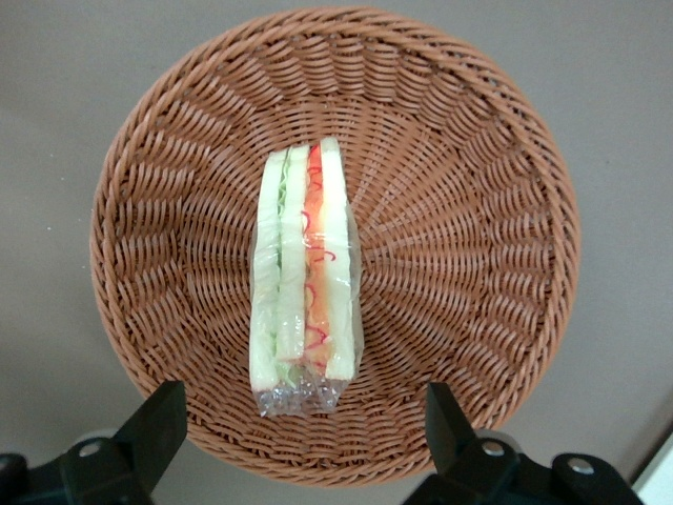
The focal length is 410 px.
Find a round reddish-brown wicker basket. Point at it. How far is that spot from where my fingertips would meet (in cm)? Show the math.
Where the fingertips would meet: at (309, 388), depth ≈ 16.3 cm
Round reddish-brown wicker basket: at (474, 242), depth ≈ 28.0 cm
Forward = object depth − fingertip depth = 28.0 − 16.3 = 11.7 cm
Right of the fingertips ≈ 10.5 cm
Down from the fingertips ≈ -6.3 cm
Straight-line distance = √(forward² + right² + down²) = √(11.7² + 10.5² + (-6.3)²) = 16.9 cm
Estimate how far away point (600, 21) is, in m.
0.266
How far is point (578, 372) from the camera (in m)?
0.311
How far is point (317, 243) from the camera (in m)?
0.207
